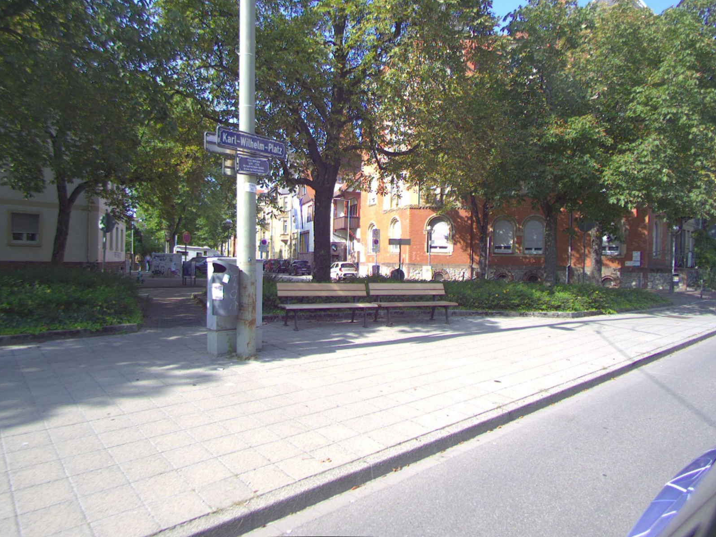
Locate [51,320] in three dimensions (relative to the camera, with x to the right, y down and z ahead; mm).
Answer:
(-4734, 767, 6541)

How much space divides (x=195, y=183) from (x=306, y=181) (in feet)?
16.0

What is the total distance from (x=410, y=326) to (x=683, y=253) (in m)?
35.5

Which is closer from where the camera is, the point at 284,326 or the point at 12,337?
the point at 12,337

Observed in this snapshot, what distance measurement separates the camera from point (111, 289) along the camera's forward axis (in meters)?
8.30

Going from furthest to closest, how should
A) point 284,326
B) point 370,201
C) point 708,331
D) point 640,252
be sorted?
point 370,201 → point 640,252 → point 708,331 → point 284,326

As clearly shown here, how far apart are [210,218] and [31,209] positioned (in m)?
28.5

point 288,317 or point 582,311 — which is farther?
point 582,311

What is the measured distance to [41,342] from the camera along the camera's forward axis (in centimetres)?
602

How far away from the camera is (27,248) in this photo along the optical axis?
22.0m

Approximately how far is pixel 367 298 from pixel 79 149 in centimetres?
765

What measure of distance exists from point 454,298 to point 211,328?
7.39 metres

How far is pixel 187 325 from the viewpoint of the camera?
8055mm

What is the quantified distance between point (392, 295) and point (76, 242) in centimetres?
2082

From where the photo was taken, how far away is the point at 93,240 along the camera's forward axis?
946 inches

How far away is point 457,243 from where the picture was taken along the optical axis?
3168 cm

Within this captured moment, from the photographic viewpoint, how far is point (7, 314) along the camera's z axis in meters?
6.22

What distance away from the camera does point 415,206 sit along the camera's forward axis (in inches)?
1241

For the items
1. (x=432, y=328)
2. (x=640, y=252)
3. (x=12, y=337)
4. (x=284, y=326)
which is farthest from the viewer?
(x=640, y=252)

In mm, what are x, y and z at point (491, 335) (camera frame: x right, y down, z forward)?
(2531, 1232, 8732)

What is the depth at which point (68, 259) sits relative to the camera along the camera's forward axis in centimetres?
2328

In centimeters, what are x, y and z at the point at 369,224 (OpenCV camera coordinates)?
(98, -370, 3857)
